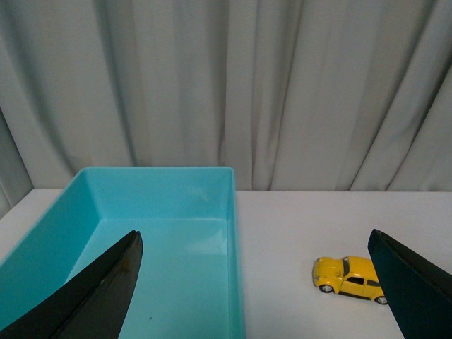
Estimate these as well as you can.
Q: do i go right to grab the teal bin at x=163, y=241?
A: No.
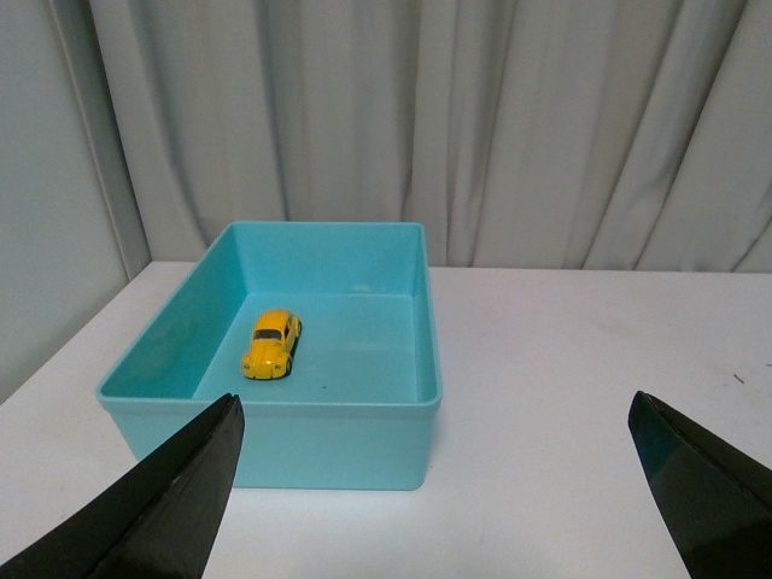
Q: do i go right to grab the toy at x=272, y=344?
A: No.
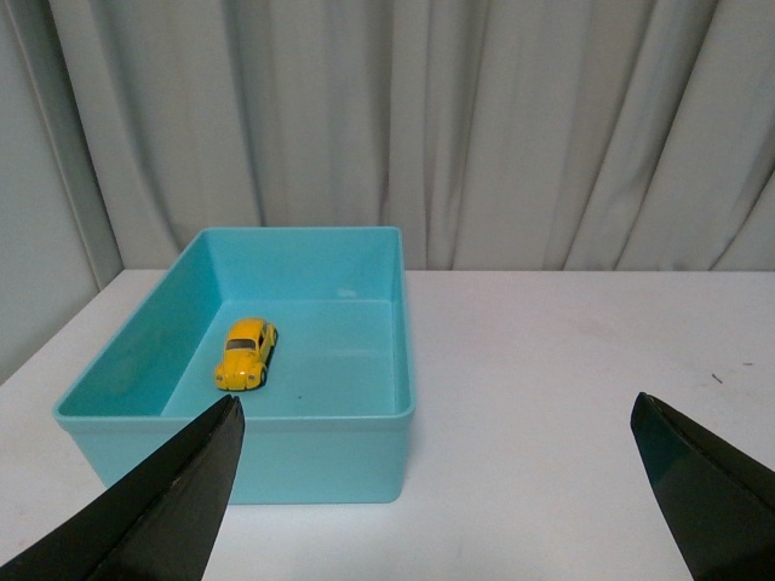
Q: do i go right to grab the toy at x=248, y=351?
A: No.
